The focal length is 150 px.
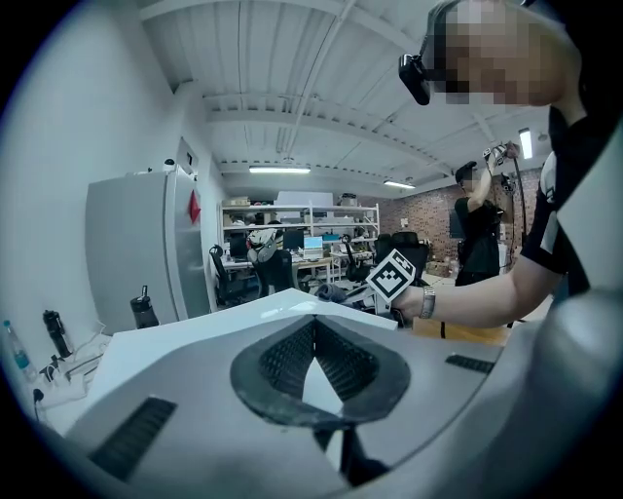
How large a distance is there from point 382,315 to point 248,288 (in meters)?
2.08

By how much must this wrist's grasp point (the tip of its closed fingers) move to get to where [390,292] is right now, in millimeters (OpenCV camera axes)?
(140, 39, 142)

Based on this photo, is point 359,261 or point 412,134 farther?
point 359,261

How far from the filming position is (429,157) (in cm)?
254.1

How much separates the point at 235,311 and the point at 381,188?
16.764 feet

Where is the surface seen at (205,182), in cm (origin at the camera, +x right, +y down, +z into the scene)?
(-140.3, -81.2, 161.3)

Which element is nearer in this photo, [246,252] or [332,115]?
[332,115]

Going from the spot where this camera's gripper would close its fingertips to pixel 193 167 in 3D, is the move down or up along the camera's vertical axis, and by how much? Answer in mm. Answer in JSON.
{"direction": "up", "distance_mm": 882}

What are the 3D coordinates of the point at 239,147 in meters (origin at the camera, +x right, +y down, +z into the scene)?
(-1.376, -1.840, 2.345)

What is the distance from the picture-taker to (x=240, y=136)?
204.4cm

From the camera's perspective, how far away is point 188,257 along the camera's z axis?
0.62 m

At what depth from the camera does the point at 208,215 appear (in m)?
2.21

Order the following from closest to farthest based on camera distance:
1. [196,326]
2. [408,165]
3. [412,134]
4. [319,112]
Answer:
[196,326] < [319,112] < [412,134] < [408,165]

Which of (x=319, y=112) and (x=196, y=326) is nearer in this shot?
(x=196, y=326)

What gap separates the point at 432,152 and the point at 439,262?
2.77 meters

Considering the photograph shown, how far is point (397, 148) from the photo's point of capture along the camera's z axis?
7.356 ft

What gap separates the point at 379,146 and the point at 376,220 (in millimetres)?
2058

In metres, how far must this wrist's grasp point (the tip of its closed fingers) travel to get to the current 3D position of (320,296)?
0.26

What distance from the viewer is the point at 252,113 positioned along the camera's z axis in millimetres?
1500

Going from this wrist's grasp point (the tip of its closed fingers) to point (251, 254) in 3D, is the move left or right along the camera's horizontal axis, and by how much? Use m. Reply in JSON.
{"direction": "left", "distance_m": 0.585}

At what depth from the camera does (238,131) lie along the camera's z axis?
1.87 meters

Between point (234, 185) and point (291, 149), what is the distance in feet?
5.49

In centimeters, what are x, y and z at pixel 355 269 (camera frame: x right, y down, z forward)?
(75.1, 43.7, 247.0)

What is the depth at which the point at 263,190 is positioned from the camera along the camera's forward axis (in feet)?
11.80

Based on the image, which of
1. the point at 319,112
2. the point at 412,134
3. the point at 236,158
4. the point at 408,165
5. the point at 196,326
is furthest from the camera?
the point at 408,165

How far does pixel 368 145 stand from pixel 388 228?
11.666 ft

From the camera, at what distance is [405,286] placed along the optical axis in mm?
240
